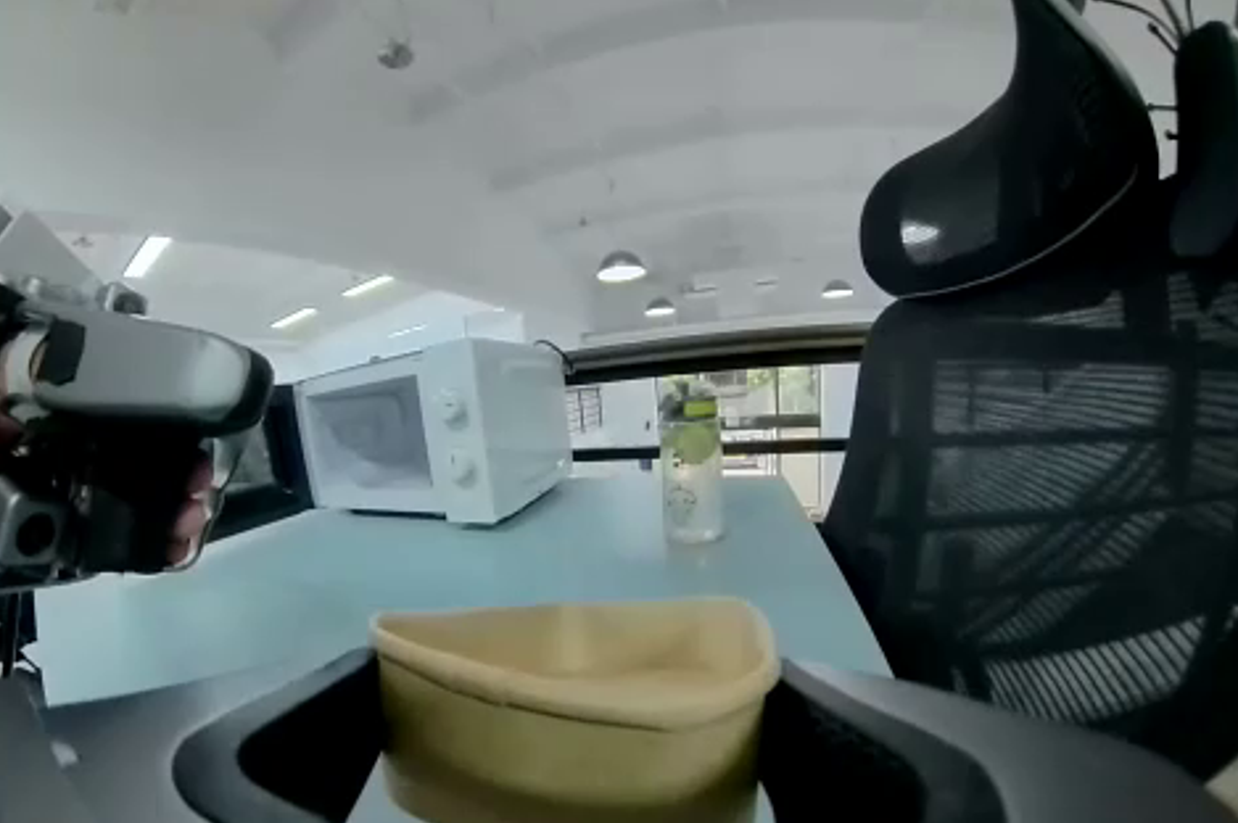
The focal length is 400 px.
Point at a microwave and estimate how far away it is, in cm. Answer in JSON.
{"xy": [452, 431], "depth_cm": 50.5}
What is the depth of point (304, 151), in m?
2.17
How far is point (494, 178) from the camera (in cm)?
413.4
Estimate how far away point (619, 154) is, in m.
3.83
